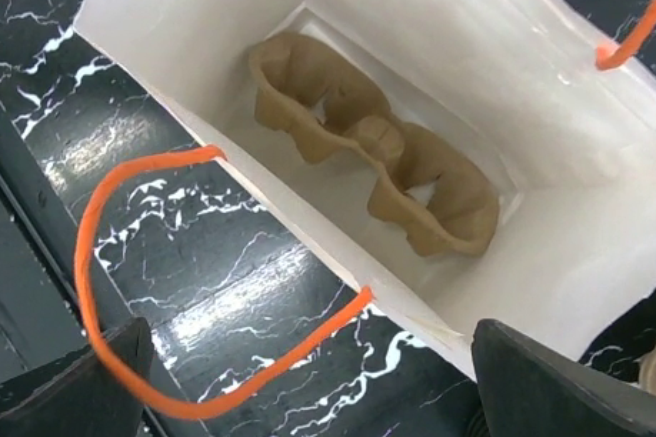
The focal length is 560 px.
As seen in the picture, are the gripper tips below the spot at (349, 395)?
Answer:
No.
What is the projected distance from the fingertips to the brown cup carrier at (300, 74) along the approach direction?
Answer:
The brown cup carrier at (300, 74) is 30.3 centimeters ahead.
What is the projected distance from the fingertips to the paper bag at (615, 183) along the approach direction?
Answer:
The paper bag at (615, 183) is 12.0 centimeters ahead.
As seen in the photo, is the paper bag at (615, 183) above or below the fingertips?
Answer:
In the photo, the paper bag at (615, 183) is above the fingertips.
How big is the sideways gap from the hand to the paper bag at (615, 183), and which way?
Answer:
For the paper bag at (615, 183): 14.9 centimeters to the right.
